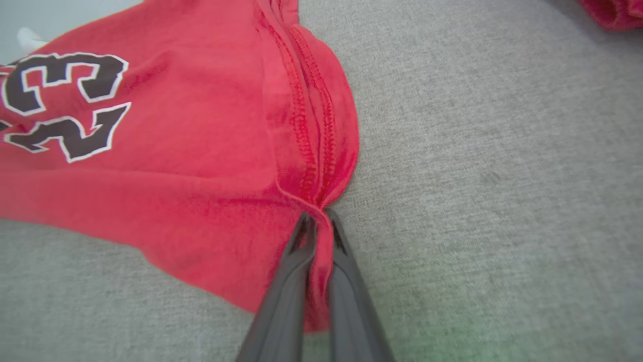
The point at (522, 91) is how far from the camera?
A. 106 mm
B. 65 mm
A. 106 mm
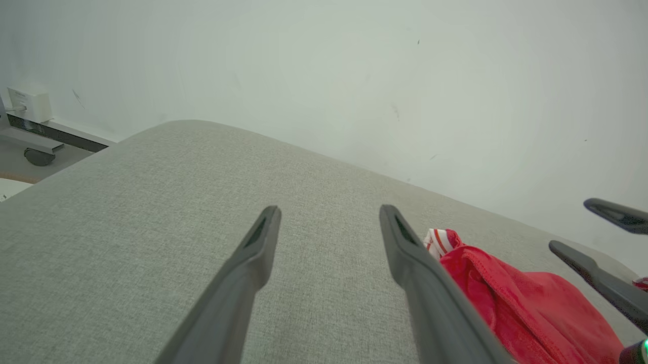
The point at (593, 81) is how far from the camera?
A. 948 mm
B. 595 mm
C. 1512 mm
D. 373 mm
B. 595 mm
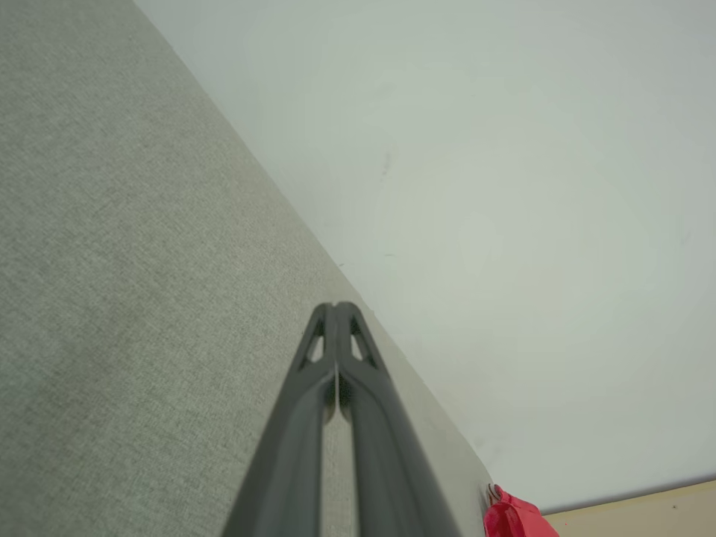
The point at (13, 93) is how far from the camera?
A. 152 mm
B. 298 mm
A. 152 mm
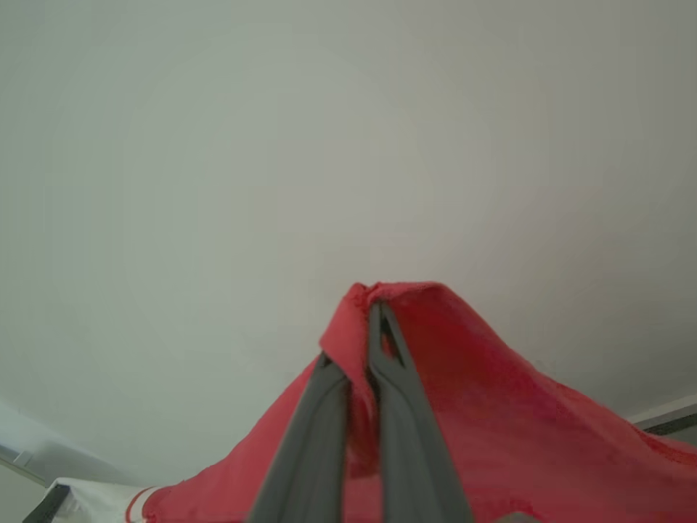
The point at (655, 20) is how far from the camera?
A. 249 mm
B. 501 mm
A. 249 mm
